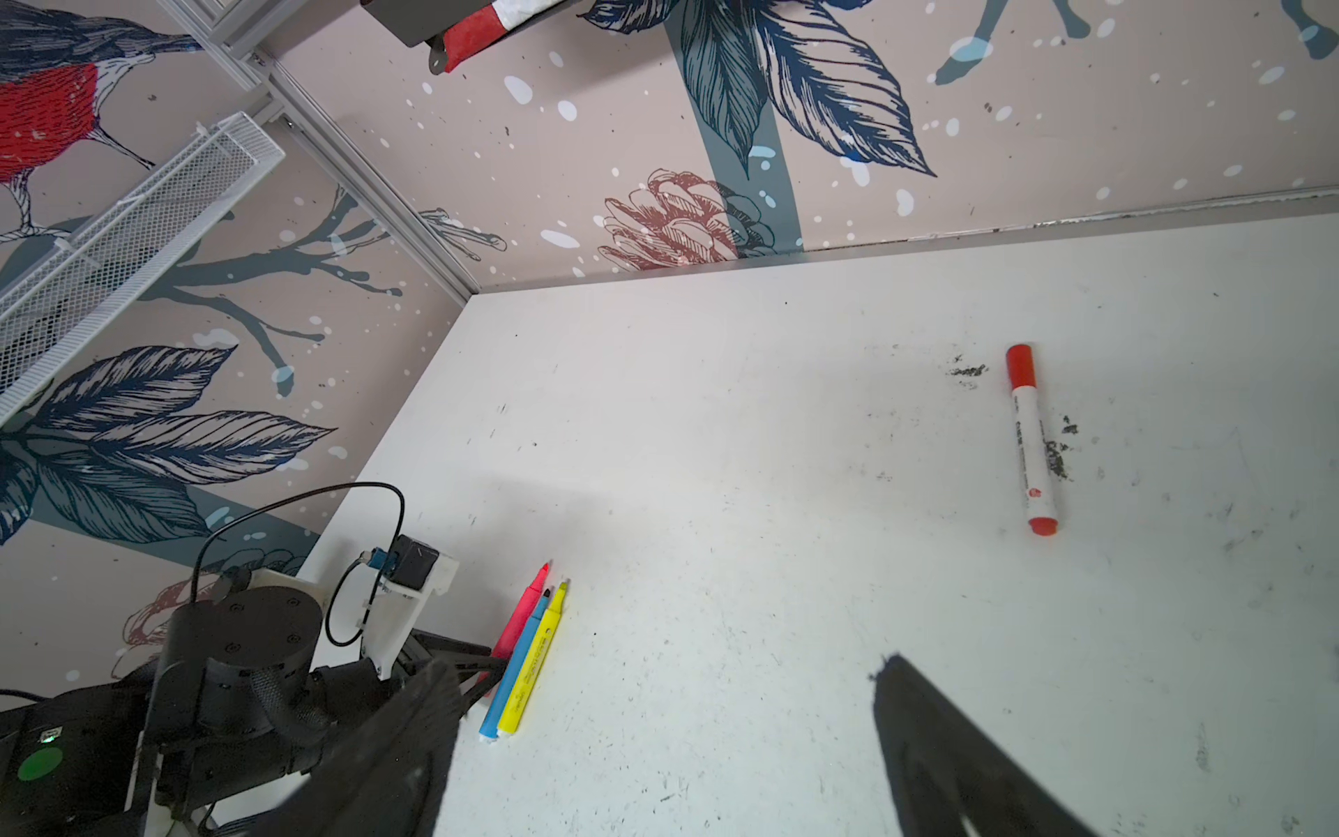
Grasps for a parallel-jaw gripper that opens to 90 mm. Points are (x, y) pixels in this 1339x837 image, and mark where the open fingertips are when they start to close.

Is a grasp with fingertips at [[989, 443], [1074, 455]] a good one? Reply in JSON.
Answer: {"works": true}

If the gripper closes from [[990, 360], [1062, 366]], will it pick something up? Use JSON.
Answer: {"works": false, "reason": "off_balance"}

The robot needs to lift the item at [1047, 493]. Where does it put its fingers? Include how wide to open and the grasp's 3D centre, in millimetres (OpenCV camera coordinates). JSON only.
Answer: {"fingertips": [[999, 436], [1059, 436]], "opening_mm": 36, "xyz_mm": [269, 17, 351]}

